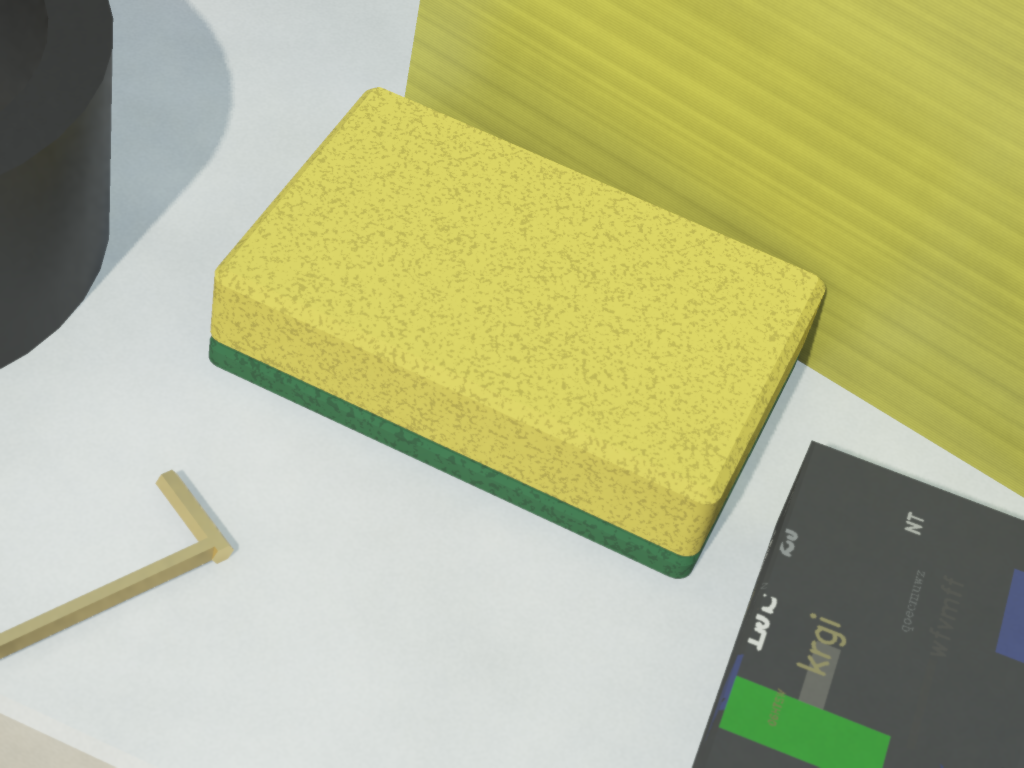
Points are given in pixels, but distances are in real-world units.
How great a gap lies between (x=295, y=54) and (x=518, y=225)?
3.49 inches

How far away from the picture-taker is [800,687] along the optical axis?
1.049 feet

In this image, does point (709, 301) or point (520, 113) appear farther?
point (520, 113)

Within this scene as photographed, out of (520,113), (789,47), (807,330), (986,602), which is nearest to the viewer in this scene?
(986,602)

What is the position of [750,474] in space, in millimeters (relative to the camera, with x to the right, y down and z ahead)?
(45, 17, 382)

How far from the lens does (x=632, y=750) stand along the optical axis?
33.8 cm

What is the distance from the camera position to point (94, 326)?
1.246 feet

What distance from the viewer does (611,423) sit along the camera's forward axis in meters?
0.351

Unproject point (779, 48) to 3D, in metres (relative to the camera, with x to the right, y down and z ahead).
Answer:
(0.048, -0.060, 0.363)

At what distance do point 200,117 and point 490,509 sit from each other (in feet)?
0.377

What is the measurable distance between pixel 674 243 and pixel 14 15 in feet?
0.438

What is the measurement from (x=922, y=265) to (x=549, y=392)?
0.247 feet

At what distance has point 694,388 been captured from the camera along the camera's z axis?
1.181 ft

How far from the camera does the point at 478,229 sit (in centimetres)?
37.8

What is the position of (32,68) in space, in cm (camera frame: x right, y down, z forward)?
(-9.2, -6.1, 38.7)

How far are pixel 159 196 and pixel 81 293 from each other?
0.110ft

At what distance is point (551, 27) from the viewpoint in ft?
1.286

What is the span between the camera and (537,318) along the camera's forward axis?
0.365 metres

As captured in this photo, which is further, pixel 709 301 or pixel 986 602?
pixel 709 301

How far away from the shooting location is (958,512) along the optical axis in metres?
0.349

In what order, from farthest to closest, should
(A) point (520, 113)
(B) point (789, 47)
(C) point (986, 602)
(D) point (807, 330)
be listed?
(A) point (520, 113) → (D) point (807, 330) → (B) point (789, 47) → (C) point (986, 602)

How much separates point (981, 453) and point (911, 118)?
0.073m
